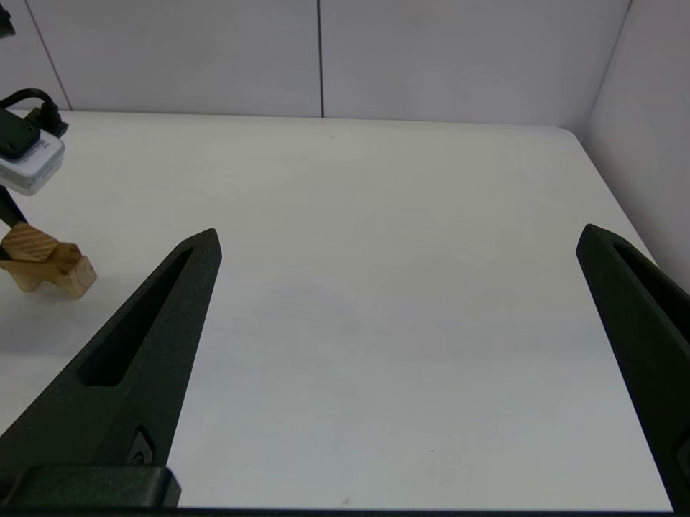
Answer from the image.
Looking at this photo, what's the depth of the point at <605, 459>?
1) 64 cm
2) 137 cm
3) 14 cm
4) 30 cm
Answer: 4) 30 cm
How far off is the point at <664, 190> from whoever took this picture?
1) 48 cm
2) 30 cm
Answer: 1) 48 cm
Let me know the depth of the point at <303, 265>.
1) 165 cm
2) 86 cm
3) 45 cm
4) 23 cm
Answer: 3) 45 cm
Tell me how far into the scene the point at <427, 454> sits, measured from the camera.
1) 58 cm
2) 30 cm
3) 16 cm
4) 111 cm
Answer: 2) 30 cm
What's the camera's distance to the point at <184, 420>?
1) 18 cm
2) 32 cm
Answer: 2) 32 cm
